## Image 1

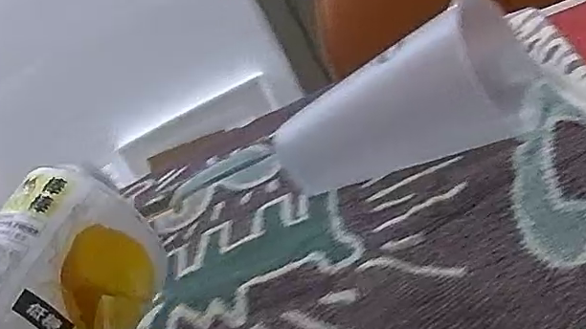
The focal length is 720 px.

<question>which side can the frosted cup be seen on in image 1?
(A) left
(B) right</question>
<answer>(B)</answer>
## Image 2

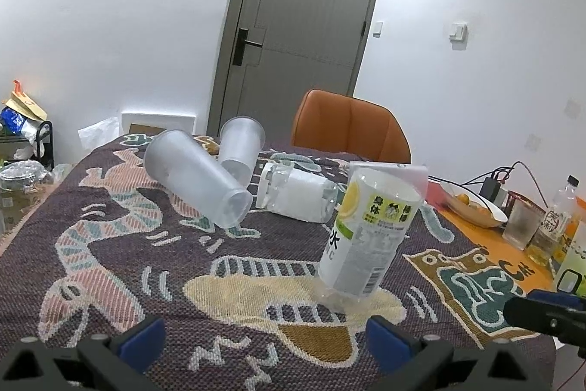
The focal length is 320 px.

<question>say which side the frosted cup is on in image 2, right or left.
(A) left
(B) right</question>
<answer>(A)</answer>
